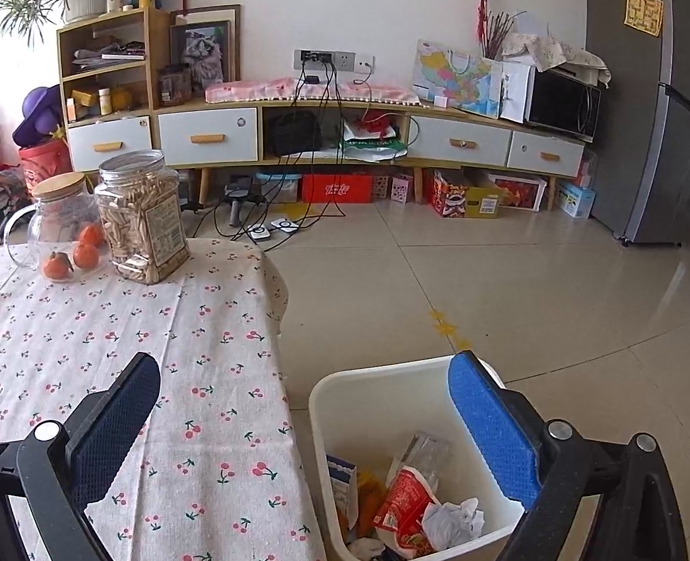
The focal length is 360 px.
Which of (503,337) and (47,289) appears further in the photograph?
(503,337)

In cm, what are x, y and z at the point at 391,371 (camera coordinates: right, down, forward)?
(5.3, 10.2, 39.3)

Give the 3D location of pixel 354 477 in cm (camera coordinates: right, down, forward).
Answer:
(1.9, 25.9, 41.9)

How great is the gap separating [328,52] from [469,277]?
102.7cm

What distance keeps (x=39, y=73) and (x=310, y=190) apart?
1.433 m

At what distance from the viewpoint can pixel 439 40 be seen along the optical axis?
4.193 feet

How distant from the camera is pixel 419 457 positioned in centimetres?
45.3

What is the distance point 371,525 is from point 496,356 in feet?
1.656

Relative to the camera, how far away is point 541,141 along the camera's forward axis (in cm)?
133.5

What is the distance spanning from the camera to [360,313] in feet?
2.881

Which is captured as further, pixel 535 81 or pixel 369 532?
pixel 535 81

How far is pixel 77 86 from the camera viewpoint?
93.2 centimetres

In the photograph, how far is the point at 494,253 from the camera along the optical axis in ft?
3.856

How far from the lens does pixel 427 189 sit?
145.1 cm

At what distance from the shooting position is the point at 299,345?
2.534ft

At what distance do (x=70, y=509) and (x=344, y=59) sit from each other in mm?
1582

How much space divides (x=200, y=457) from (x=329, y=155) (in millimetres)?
1175

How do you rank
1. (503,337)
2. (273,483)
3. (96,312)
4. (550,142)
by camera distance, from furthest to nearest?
(550,142)
(503,337)
(96,312)
(273,483)

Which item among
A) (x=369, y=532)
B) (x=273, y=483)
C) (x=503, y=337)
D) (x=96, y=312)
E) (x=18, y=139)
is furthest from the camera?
(x=18, y=139)

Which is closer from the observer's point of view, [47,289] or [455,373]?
[455,373]

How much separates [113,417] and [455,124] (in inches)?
56.50

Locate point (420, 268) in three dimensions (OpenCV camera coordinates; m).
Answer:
(0.230, -0.033, 1.066)

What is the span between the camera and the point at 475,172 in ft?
4.860
